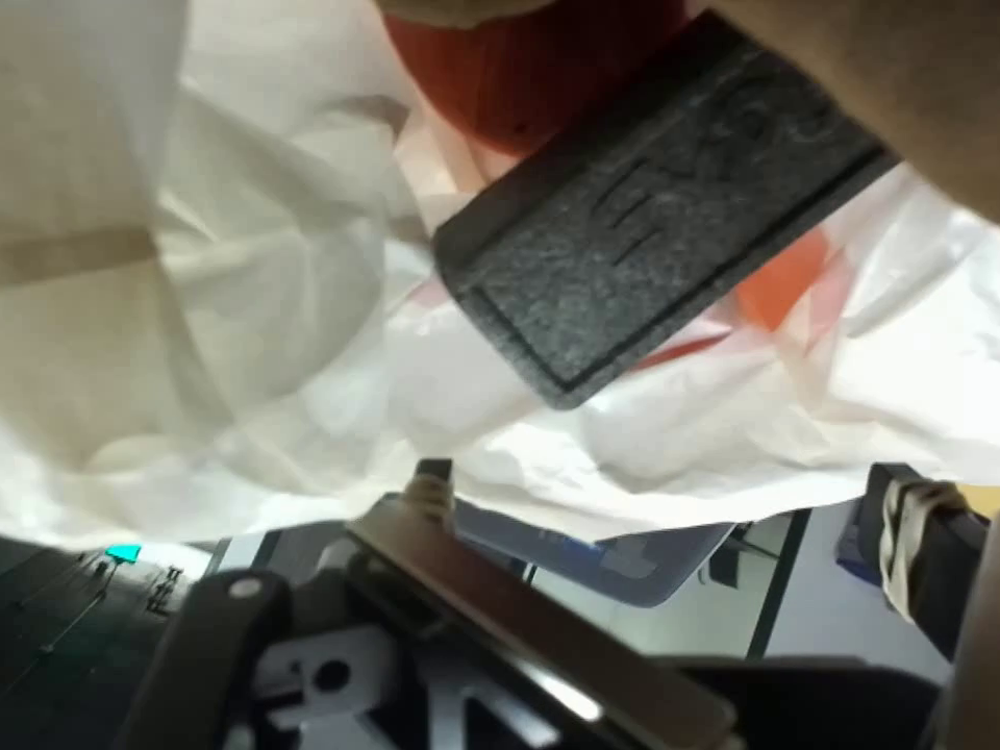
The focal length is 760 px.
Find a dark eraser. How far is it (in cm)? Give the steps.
Pixel: (664, 196)
Edge pixels: (585, 118), (726, 293)
Size in pixels = √((726 - 585)² + (293 - 118)²) = 225 px
True size ≈ 5.3 cm
Distance from the camera = focal length · true size / size in pixels = 760 · 5.3 / 225 = 17.9 cm
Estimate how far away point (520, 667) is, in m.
0.084
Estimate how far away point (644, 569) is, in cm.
77.0
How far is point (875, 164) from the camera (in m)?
0.173
